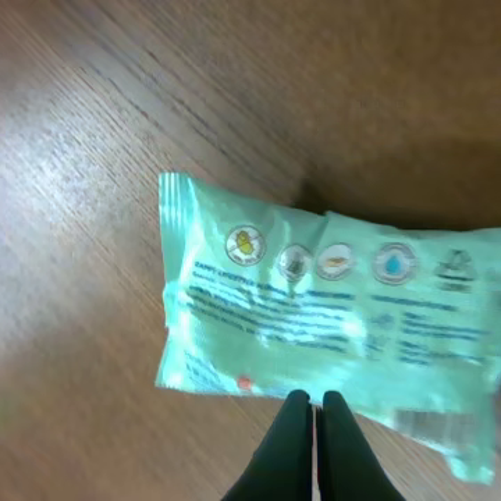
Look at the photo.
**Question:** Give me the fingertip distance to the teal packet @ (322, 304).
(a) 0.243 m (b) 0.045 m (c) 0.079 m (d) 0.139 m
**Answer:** b

